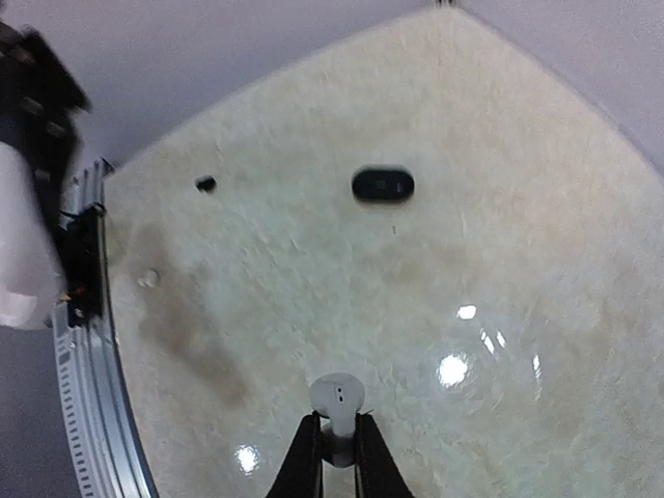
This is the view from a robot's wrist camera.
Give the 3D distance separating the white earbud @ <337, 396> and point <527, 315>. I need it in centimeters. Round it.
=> Roughly 27 centimeters
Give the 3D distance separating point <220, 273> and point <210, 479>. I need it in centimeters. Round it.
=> Roughly 23 centimeters
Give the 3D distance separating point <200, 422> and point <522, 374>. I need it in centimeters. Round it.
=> Roughly 32 centimeters
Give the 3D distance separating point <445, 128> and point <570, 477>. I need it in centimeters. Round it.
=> Roughly 40 centimeters
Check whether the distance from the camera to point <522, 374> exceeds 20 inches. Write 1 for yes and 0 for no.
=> 0
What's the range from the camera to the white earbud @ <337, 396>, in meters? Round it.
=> Roughly 0.09 meters
